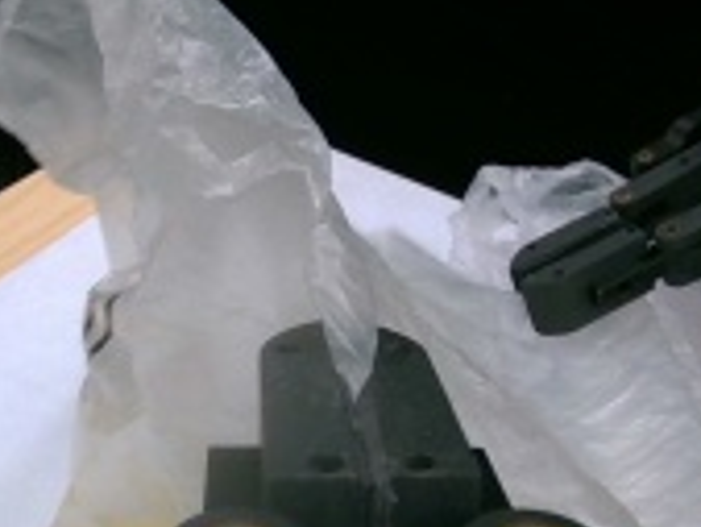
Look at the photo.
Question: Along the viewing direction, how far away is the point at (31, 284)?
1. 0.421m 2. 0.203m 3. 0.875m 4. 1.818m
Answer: 1

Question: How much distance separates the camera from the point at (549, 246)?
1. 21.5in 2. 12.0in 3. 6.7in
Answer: 2

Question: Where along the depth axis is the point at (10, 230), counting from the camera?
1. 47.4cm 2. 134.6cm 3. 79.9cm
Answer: 1

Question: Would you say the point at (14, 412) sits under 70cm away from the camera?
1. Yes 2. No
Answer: 1

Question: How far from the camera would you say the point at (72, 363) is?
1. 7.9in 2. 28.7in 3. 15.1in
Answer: 3

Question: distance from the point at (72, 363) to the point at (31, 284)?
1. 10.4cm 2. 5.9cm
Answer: 2

